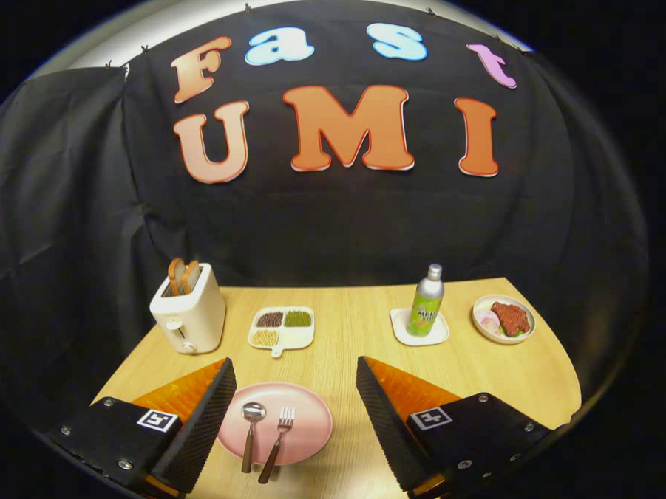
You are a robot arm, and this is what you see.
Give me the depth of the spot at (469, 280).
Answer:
About 798mm from the camera.
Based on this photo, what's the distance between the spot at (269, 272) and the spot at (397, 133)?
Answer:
Estimated: 681mm.
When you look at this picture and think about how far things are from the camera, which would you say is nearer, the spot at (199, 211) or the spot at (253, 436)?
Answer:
Should be the spot at (253, 436).
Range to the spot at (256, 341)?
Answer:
I'd estimate 500mm.
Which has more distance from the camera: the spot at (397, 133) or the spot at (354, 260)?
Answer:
The spot at (354, 260).
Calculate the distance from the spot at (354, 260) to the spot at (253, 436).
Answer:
approx 652mm
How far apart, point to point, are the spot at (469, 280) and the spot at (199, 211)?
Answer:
It comes to 1023mm.
